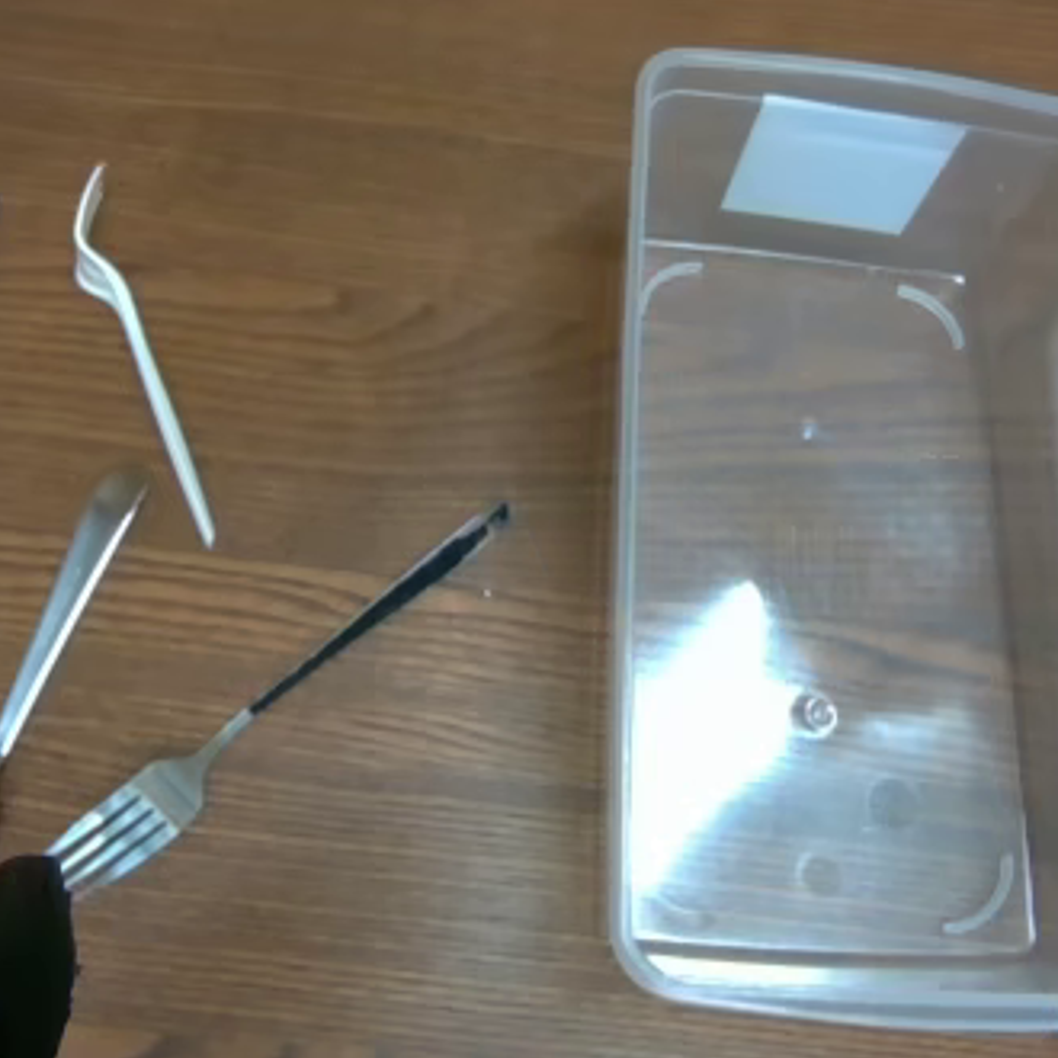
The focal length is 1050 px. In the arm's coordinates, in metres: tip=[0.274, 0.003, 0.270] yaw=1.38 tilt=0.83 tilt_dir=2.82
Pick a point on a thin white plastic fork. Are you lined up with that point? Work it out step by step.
Thin white plastic fork: pixel (100, 277)
Spot straight below the gripper: (464, 928)
Error right in the picture ~ -0.157 m
Error up in the picture ~ 0.243 m
Picture right, in the arm's axes = (cos(yaw), sin(yaw)) = (cos(1.38), sin(1.38)) = (0.190, 0.982)
Picture up, in the arm's axes = (-sin(yaw), cos(yaw)) = (-0.982, 0.190)
Move = error right * picture right + error up * picture up = -0.157 * (0.190, 0.982) + 0.243 * (-0.982, 0.190) = (-0.268, -0.108) m
Target = tip + move = (0.274, 0.003) + (-0.268, -0.108) = (0.006, -0.105) m
Length of the move = sqrt((-0.268)**2 + (-0.108)**2) = 0.289 m
Lined up (within 0.02 m)? 0.289 >= 0.02, so no
